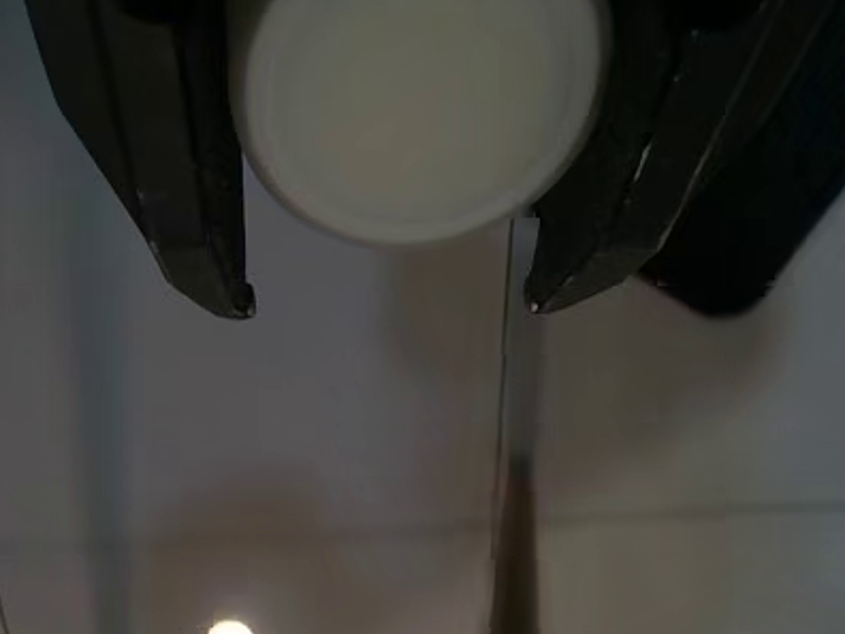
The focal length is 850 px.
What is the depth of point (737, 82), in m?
0.070
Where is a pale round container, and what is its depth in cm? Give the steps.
Pixel: (423, 20)
Edge pixels: (231, 60), (604, 60)
Size in the image = 604 − 231 = 373 px
Physical size ≈ 3.2 cm
Distance from the camera = focal length × physical size / size in the image = 850 × 3.2 / 373 = 7.3 cm
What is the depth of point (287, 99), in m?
0.078
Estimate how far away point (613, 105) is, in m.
0.080
